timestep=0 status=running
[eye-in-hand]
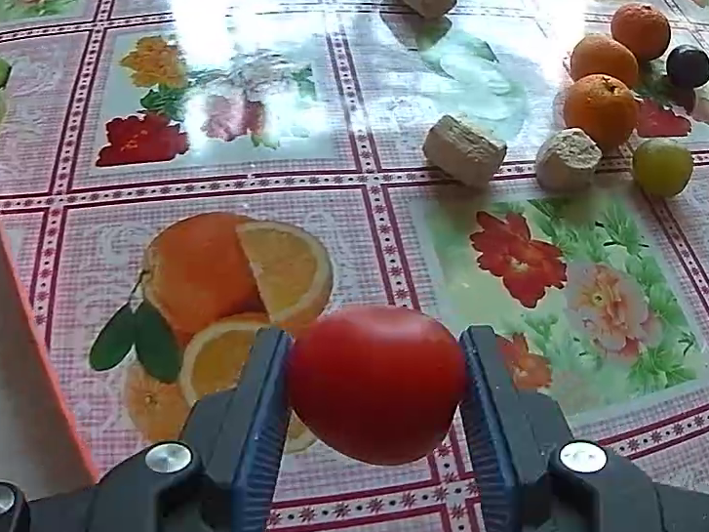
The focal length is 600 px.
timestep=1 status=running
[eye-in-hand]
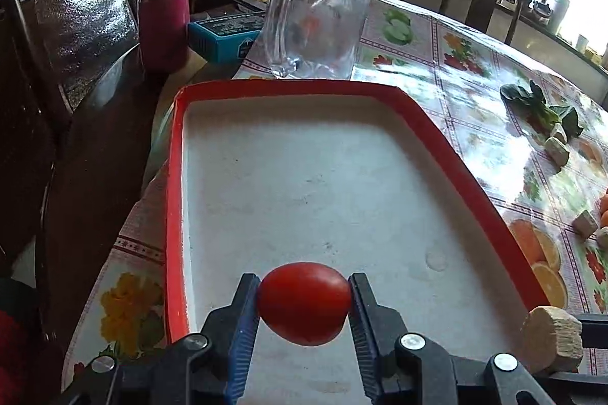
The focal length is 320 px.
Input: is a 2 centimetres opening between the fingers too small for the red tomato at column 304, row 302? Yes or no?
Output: Yes
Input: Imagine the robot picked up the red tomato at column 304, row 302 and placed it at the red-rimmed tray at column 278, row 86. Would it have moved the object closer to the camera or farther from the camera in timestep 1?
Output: Farther
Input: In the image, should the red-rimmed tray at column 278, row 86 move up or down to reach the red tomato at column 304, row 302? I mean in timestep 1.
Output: Down
